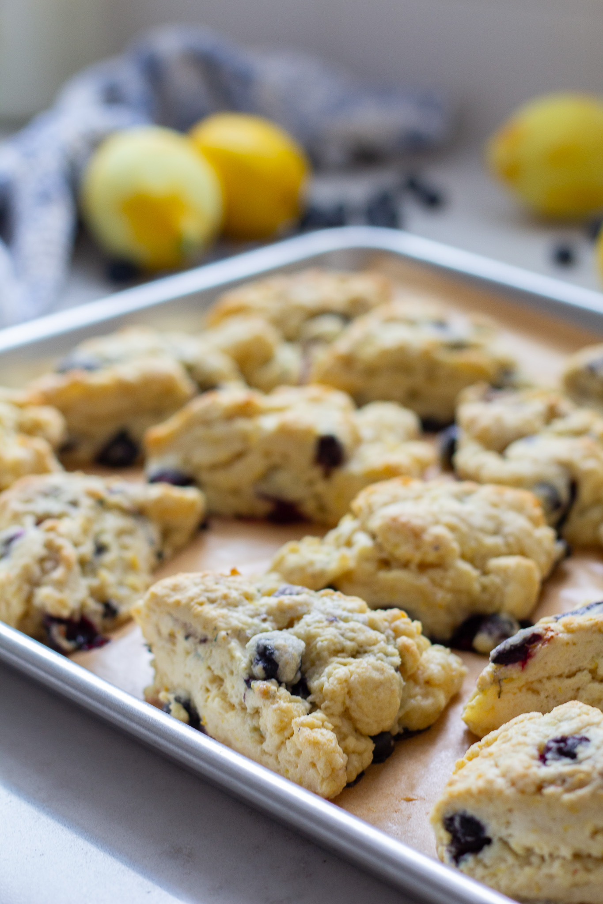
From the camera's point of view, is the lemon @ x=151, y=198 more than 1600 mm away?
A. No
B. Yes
A

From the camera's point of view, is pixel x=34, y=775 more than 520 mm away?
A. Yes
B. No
B

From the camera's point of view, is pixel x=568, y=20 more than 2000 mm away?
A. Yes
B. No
B

